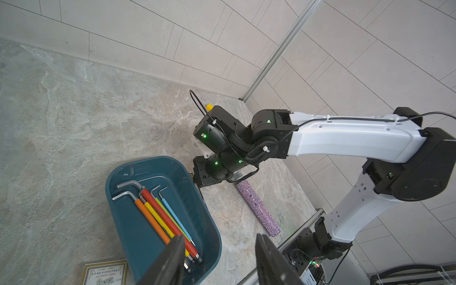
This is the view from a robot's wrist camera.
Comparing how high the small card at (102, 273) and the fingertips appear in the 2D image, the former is lower.
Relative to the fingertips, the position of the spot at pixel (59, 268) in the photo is lower.
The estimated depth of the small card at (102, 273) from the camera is 0.239 m.
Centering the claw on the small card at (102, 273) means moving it 0.181 m to the left and 0.178 m down.
